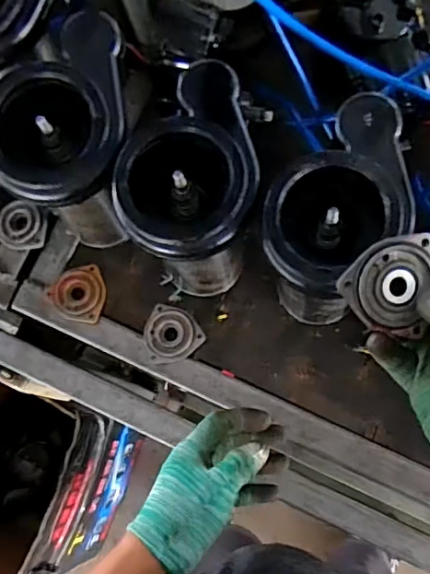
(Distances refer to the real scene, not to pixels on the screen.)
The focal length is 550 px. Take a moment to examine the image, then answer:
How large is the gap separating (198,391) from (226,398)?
34mm

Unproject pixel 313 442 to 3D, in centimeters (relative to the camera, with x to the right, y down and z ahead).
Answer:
(10.7, 17.0, 56.5)

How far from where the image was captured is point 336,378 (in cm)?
59.4

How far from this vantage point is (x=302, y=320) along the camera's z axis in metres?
0.62

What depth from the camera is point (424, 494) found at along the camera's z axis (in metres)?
0.52

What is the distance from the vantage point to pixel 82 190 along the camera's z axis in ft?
1.70

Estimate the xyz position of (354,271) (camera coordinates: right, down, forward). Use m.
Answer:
(0.092, -0.007, 0.365)

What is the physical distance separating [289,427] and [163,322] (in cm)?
18.7

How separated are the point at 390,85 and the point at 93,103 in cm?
28.3

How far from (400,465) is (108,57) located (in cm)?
47.7

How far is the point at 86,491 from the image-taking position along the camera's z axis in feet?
3.42

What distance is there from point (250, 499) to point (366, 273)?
23.6 centimetres

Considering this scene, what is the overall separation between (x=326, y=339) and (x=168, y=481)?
276 mm

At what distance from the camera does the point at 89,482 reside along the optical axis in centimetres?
105.4

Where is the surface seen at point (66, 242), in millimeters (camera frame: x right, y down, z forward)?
(-174, -44, 687)

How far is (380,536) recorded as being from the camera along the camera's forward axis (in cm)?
52.2

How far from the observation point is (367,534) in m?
0.53

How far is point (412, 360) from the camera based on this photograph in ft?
1.26
